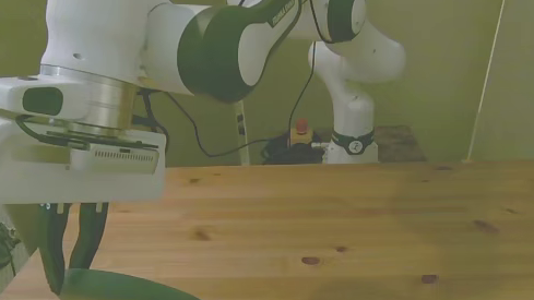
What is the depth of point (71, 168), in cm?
40.7
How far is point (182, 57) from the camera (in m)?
0.42
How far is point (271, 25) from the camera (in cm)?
47.8
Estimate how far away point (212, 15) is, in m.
0.41
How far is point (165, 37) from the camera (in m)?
0.43
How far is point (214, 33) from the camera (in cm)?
40.3
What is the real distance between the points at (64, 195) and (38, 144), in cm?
5.5
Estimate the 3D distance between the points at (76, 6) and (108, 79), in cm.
6.4
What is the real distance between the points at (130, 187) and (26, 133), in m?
0.12
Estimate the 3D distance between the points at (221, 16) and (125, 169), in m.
0.19
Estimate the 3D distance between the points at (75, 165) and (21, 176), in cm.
5.0
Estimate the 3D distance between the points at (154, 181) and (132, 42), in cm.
15.7
